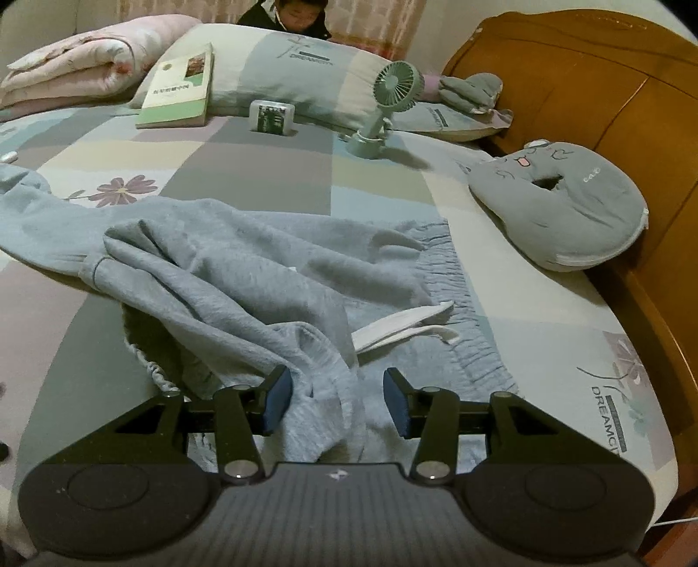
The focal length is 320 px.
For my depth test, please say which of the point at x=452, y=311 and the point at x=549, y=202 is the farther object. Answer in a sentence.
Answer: Between the point at x=549, y=202 and the point at x=452, y=311, the one that lies farther from the camera is the point at x=549, y=202.
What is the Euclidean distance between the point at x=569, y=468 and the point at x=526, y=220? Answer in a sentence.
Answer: The real-world distance between the point at x=569, y=468 and the point at x=526, y=220 is approximately 47.4 cm.
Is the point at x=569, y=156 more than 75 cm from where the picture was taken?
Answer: No.
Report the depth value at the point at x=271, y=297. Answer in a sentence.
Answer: The depth at the point at x=271, y=297 is 17.0 cm.
